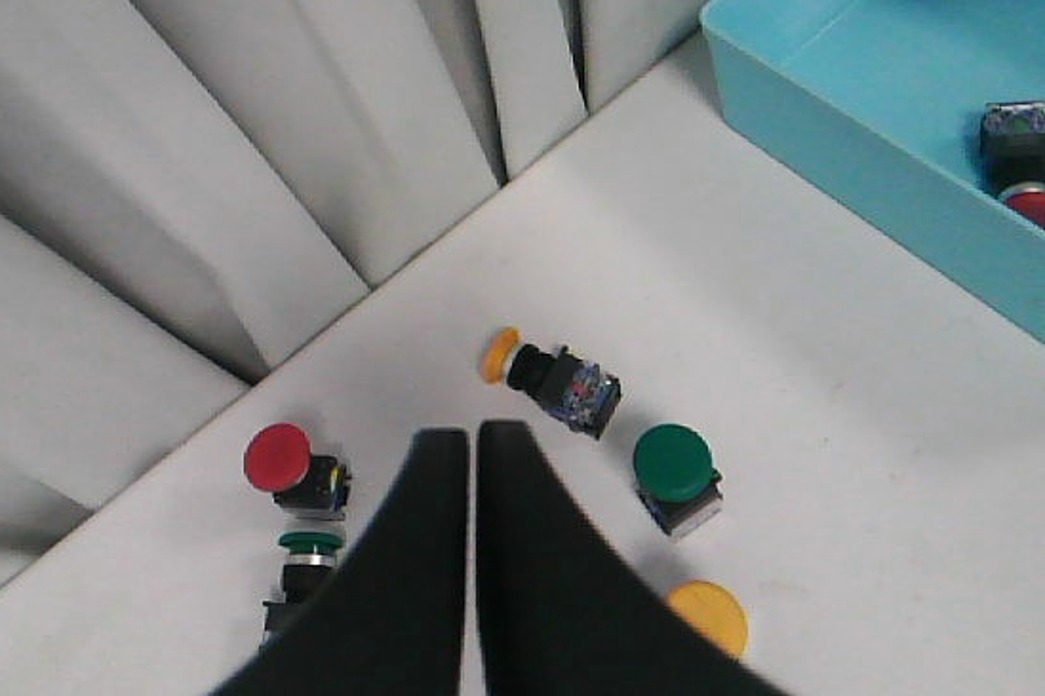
**When the red button at x=278, y=451 and the yellow button at x=701, y=603 are slid together sideways, which edge of the red button at x=278, y=451 makes contact, right or left?**
right

**If the image were rotated 90 degrees counterclockwise, would the red button at x=278, y=451 be below or above the yellow button at x=701, y=603?**
below

